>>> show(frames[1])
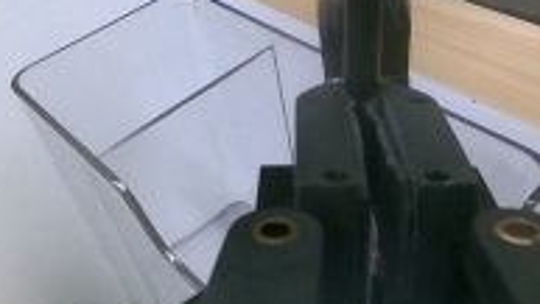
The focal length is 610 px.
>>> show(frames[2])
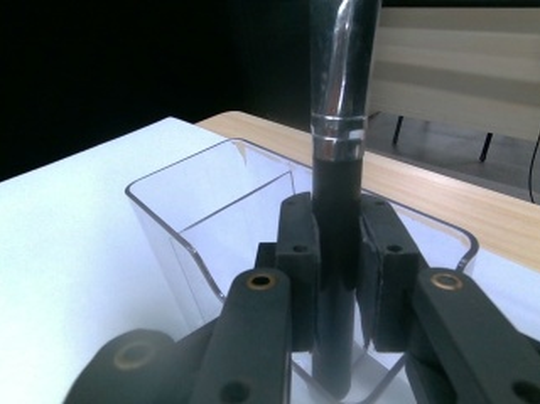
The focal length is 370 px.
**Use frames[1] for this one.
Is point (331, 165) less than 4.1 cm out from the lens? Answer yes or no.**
No

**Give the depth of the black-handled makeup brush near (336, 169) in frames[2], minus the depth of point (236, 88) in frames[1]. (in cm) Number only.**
-7.8

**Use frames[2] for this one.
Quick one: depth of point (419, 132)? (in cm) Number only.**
182.4

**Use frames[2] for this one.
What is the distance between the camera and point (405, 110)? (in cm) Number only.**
140.7

